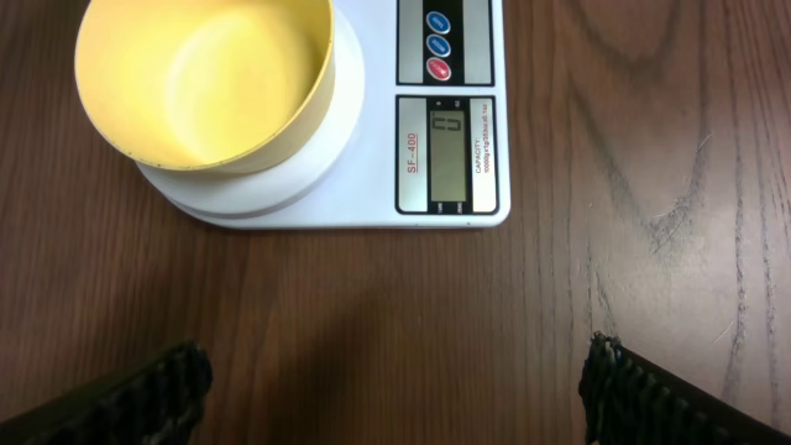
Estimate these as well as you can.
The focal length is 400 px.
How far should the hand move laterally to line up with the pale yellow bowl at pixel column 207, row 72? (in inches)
Left 4.1 in
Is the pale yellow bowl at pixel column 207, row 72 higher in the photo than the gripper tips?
Yes
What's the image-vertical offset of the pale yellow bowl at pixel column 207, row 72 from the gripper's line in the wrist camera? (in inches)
Up 2.0 in
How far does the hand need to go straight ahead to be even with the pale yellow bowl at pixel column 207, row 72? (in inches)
6.3 in
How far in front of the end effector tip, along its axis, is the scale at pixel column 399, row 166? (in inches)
5.5 in
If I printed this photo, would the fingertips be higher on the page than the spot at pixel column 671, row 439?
Yes
